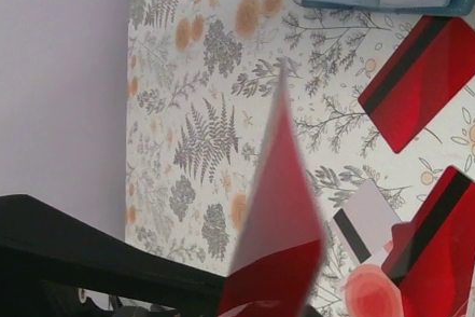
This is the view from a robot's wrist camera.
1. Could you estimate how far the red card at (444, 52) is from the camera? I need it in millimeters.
~275 mm
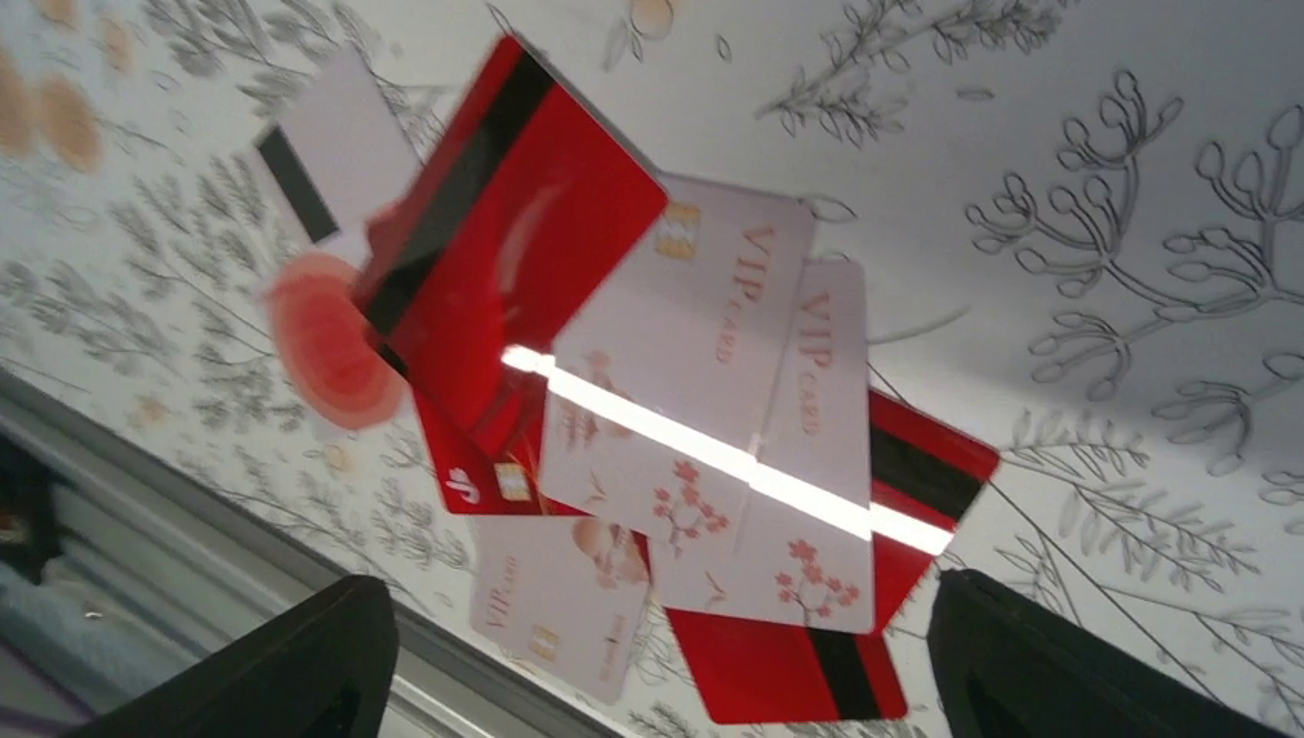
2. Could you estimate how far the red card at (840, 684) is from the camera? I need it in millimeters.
~163 mm
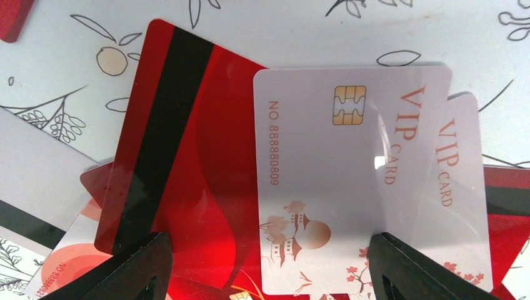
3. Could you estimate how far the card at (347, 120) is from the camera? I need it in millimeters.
~79 mm
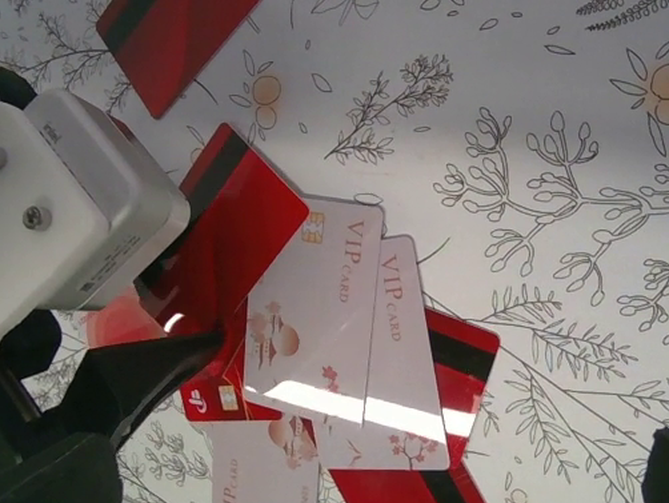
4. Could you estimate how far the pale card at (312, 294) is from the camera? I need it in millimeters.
~220 mm
